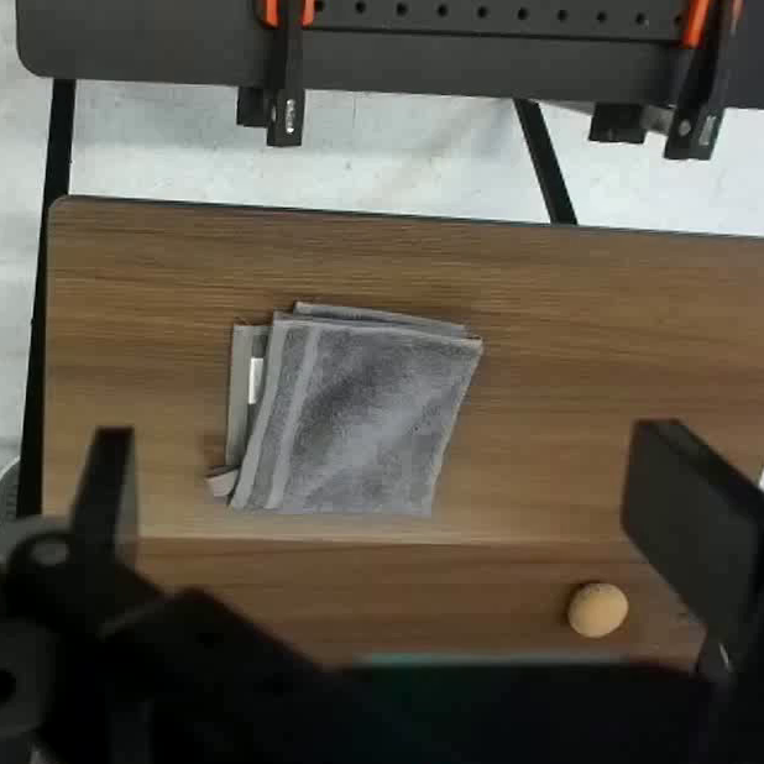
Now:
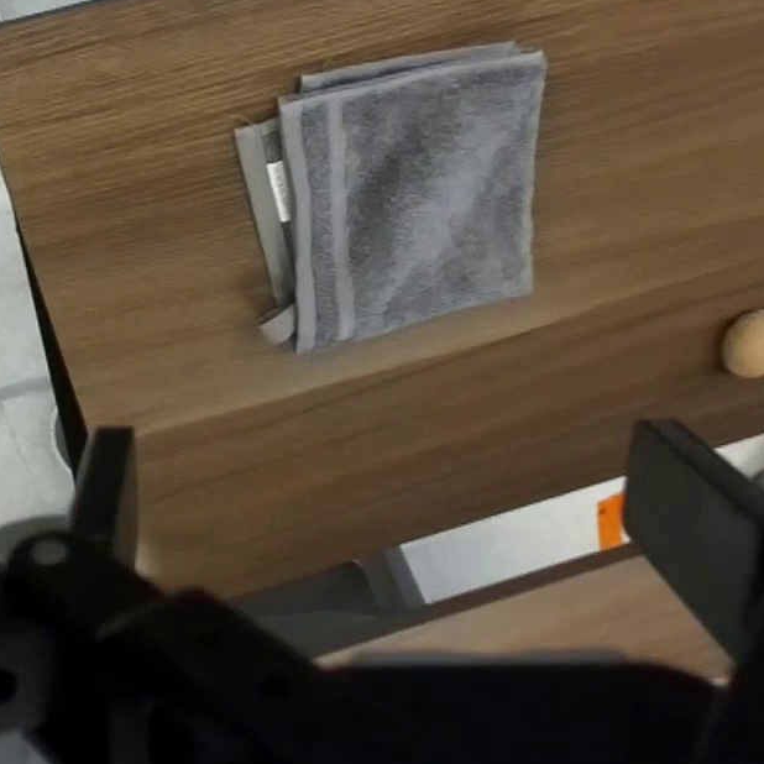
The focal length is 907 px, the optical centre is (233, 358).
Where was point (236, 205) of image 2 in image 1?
[217, 380]
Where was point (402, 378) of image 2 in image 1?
[308, 553]
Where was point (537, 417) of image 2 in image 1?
[408, 616]
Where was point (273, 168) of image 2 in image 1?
[255, 362]
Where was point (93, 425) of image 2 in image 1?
[48, 516]
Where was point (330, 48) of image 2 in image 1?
[324, 288]
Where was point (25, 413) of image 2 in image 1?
out of view
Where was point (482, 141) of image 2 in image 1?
[419, 391]
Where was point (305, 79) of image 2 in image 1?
[299, 305]
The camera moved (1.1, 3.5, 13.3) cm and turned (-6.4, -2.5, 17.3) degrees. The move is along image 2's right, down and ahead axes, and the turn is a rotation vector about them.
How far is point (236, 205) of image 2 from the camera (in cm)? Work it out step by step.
In image 1: (217, 380)
Lens distortion: small
Without the rotation = (217, 380) rotated by (6.4, 2.5, -17.3) degrees = (248, 278)
Disparity in y = 278 - 205 = 73 px
Pixels from centre = 278 - 358 = -80 px
Depth = (focal length × move down - pixels from centre × move ahead) / disparity = (907 × 3.5 - (-80) × 13.3) / 73 = (3174.5 - (-1064)) / 73 = 4238.5 / 73 = 58.1 cm
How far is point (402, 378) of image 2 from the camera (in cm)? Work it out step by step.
In image 1: (308, 553)
Lens distortion: small
Without the rotation = (308, 553) rotated by (6.4, 2.5, -17.3) degrees = (385, 415)
Disparity in y = 415 - 378 = 37 px
Pixels from centre = 415 - 358 = 57 px
Depth = (focal length × move down - pixels from centre × move ahead) / disparity = (907 × 3.5 - 57 × 13.3) / 37 = (3174.5 - 758.1) / 37 = 2416.4 / 37 = 65.3 cm
